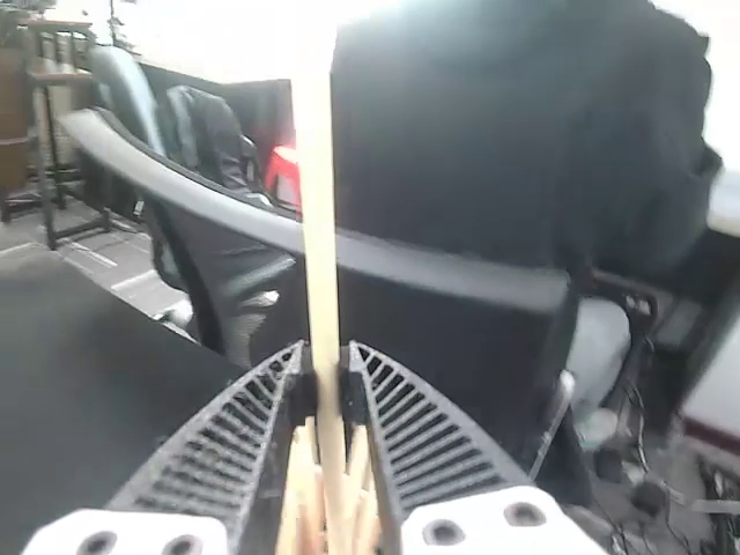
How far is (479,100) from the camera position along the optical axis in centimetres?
44.6

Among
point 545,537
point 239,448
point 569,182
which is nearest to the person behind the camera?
point 545,537

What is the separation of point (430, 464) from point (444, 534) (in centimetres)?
1.4

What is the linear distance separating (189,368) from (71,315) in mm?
132

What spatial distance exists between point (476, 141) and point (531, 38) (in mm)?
89

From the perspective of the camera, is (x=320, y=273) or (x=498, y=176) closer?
(x=320, y=273)

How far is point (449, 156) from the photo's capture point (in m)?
0.468

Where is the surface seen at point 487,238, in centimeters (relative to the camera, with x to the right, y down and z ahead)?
(11.4, -2.8, 48.0)

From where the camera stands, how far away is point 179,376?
0.445m

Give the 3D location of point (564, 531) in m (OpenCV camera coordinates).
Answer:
(0.028, 0.036, 0.072)

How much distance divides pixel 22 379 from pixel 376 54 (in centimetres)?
40.4

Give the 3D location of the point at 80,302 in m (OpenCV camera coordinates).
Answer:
(-0.271, 0.031, 0.506)

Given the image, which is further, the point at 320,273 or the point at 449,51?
the point at 449,51

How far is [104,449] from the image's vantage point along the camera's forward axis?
37.4 centimetres

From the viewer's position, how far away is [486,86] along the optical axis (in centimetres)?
44.3

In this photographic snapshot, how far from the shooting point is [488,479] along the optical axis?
0.280 ft

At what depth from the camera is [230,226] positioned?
0.353 m

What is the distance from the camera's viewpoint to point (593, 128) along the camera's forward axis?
430mm

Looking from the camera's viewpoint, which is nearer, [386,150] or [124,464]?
[124,464]

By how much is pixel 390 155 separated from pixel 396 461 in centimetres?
42.9

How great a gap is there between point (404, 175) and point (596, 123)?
0.167m

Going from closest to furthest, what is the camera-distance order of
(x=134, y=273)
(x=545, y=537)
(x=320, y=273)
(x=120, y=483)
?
(x=545, y=537) < (x=320, y=273) < (x=120, y=483) < (x=134, y=273)

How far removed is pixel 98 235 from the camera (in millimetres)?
1935
